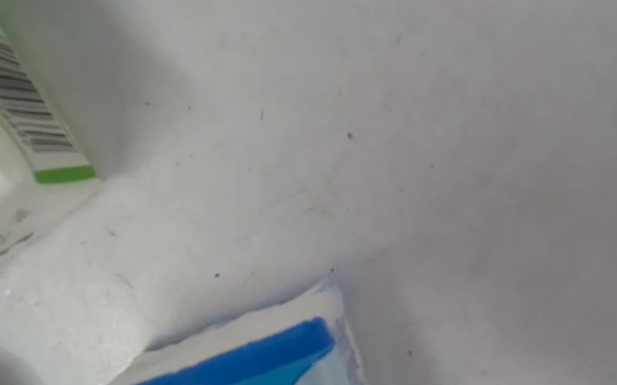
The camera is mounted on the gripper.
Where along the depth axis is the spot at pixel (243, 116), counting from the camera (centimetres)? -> 11.0 cm
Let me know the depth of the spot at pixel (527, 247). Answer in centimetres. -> 10.2 cm
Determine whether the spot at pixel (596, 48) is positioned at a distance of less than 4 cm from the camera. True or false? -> false
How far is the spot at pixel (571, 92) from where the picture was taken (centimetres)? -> 9.7 cm
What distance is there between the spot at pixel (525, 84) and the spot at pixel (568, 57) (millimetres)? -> 9 mm
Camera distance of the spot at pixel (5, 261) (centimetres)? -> 12.3 cm
